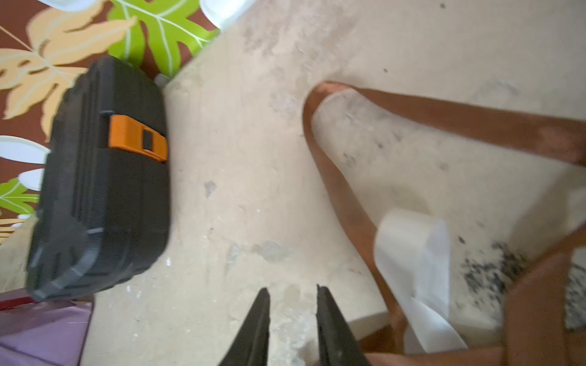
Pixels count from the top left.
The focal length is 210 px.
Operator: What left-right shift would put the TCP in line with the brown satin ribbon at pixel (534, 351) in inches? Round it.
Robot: right by 4 inches
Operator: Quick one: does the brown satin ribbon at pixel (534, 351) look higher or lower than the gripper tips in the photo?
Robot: lower
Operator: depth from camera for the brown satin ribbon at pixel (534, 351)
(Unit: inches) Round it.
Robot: roughly 4 inches
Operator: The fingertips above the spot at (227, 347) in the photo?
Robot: yes
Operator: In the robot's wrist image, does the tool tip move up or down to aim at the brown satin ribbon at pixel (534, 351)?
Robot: down
